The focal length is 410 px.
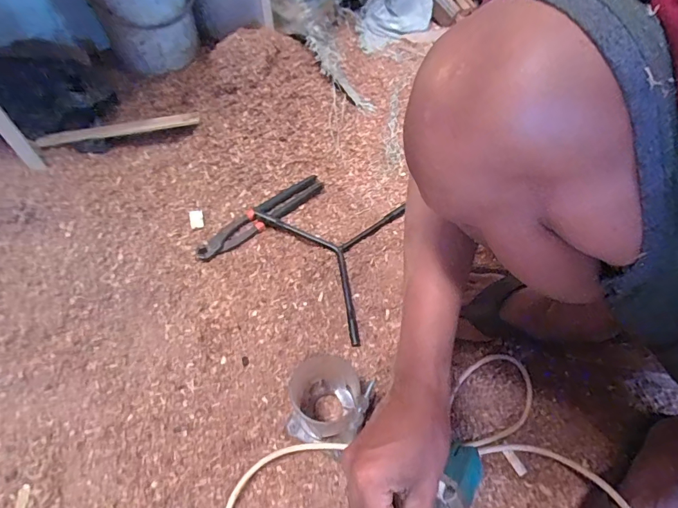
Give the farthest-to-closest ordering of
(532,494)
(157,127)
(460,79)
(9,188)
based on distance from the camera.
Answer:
(157,127) → (9,188) → (532,494) → (460,79)

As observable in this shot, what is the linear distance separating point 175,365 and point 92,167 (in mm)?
362

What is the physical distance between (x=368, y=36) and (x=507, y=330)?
2.371ft

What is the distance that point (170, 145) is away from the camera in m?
0.723

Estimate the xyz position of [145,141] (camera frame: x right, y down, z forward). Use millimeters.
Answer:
(-339, -196, 715)

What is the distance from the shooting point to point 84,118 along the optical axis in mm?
711

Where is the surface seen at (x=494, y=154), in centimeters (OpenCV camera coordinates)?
(7.0, -4.5, 18.3)

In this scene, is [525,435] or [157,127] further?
[157,127]

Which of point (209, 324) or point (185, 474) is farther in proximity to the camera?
point (209, 324)

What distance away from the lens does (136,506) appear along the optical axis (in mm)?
444

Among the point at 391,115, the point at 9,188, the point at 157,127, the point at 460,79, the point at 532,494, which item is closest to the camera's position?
the point at 460,79

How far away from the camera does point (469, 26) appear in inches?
7.63

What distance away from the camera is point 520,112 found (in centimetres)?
16.5

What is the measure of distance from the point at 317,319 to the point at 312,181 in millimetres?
246

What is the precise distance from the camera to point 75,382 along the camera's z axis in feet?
1.677

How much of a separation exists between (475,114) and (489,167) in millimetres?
27

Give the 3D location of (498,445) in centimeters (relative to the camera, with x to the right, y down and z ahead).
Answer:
(18.3, 22.1, 47.0)

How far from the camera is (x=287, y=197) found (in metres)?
0.662

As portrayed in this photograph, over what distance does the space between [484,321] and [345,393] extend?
7.85 inches

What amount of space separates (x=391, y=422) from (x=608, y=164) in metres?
0.234

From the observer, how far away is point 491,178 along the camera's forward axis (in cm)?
19.8

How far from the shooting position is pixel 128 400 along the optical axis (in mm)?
505

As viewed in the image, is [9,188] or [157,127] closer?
[9,188]
